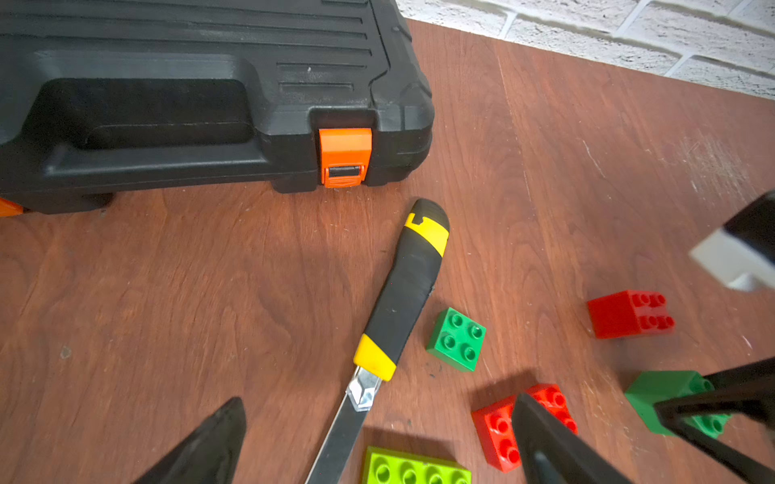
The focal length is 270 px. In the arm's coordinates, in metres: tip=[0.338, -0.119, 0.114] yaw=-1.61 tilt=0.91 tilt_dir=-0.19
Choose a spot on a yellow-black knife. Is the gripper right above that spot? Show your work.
Yellow-black knife: pixel (402, 293)
Spot straight below the gripper: (356, 392)
Error right in the picture ≈ 0.032 m
Error up in the picture ≈ 0.062 m
Picture right, in the arm's axes = (cos(yaw), sin(yaw)) = (cos(-1.61), sin(-1.61)) = (-0.039, -0.999)
Picture up, in the arm's axes = (-sin(yaw), cos(yaw)) = (0.999, -0.039)
Move = error right * picture right + error up * picture up = 0.032 * (-0.039, -0.999) + 0.062 * (0.999, -0.039) = (0.061, -0.034) m
New position = tip + move = (0.338, -0.119) + (0.061, -0.034) = (0.399, -0.153) m
Length of the move = sqrt(0.061^2 + (-0.034)^2) = 0.070 m
Lined up (within 0.02 m)? 0.070 >= 0.02, so no
